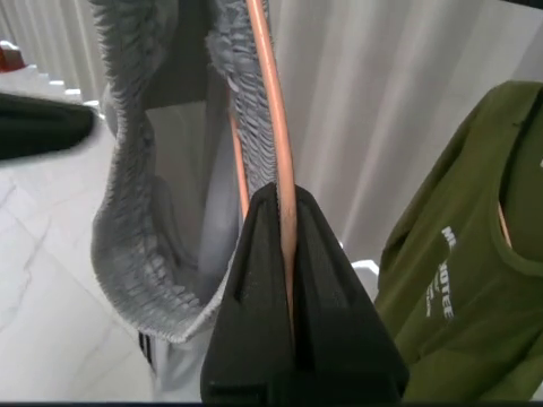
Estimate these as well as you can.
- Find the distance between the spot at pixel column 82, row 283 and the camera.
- 1.307 m
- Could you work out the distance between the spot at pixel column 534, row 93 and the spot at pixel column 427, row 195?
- 0.222 m
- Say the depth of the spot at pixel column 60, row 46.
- 2.044 m
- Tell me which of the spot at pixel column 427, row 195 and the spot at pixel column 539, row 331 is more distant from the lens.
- the spot at pixel column 427, row 195
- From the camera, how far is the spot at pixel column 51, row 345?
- 1.124 m
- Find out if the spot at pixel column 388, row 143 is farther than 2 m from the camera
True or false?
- false
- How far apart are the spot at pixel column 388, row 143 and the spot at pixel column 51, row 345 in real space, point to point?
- 1.246 m
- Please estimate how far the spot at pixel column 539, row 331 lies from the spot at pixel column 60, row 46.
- 2.471 m
